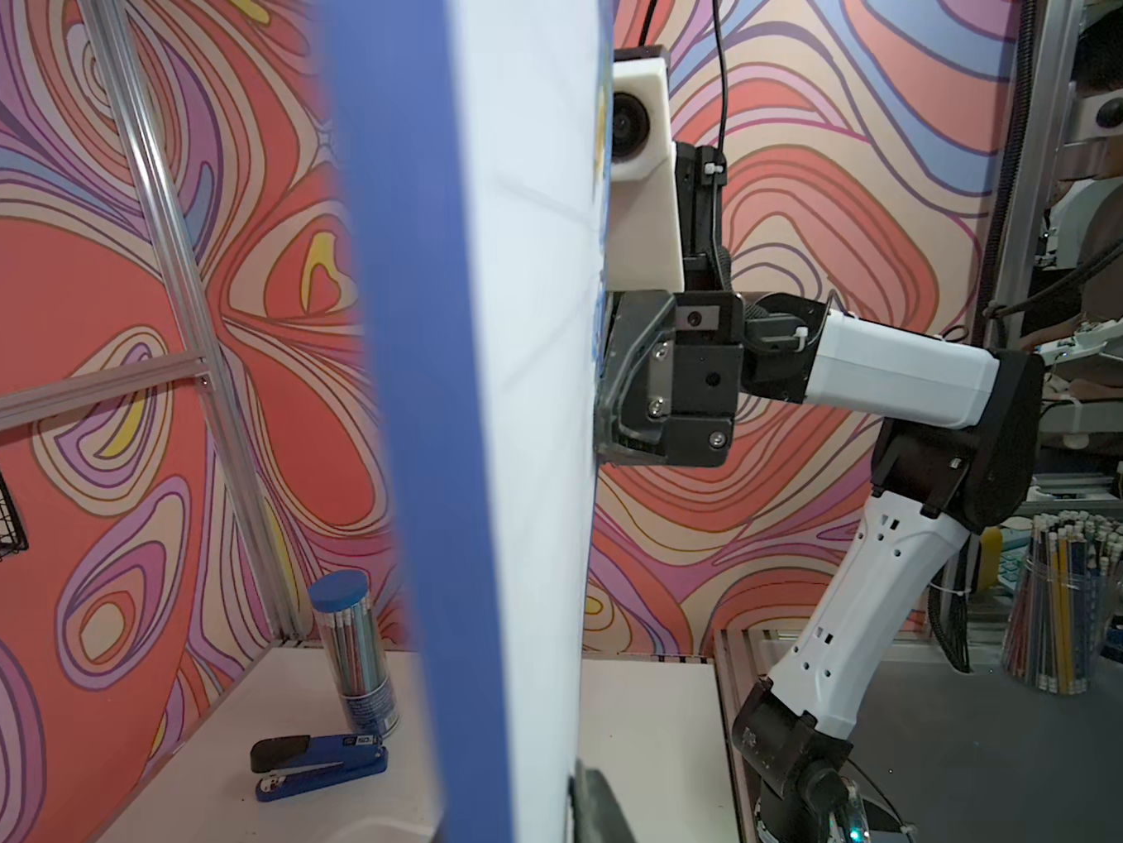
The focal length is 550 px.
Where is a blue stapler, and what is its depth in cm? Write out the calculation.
Pixel: (300, 763)
Opposite edges: (255, 773), (382, 742)
Apparent size = sqrt((382 - 255)**2 + (773 - 742)**2) = 131 px
Actual size ~ 14.9 cm
Distance = focal length * actual size / apparent size = 550 * 14.9 / 131 = 62.6 cm
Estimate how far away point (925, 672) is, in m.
0.694
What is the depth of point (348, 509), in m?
0.898
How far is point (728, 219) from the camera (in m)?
0.638
